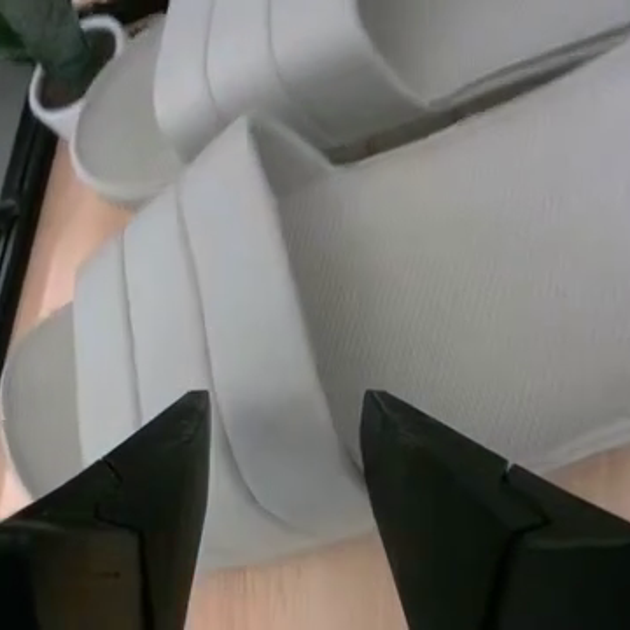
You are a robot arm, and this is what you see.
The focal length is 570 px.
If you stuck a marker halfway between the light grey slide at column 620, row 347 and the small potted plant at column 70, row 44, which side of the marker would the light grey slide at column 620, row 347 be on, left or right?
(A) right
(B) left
(A)
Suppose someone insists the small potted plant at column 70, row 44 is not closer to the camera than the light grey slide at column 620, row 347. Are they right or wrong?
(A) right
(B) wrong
(A)
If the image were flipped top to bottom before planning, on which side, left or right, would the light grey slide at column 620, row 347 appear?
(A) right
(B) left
(A)
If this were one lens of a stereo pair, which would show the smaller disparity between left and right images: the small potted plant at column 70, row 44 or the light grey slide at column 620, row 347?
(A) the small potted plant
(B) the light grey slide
(A)
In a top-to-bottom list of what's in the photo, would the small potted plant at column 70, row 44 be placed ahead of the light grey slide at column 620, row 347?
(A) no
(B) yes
(B)
